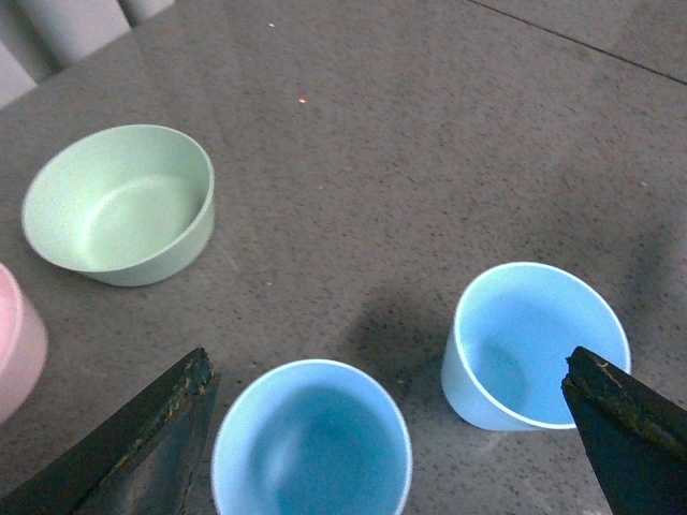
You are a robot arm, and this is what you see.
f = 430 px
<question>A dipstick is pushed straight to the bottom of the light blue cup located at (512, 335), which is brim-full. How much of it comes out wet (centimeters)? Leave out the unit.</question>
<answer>8</answer>
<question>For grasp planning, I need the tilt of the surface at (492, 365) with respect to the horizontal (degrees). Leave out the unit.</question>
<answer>10</answer>
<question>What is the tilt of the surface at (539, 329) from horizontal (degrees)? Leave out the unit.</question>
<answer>82</answer>
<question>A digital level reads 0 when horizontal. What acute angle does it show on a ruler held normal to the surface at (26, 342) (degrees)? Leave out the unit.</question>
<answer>11</answer>
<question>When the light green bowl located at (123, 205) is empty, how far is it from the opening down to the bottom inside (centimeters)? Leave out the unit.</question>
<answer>4</answer>
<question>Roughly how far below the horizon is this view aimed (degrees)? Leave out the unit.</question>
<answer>61</answer>
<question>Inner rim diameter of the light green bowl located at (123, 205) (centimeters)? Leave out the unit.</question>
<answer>11</answer>
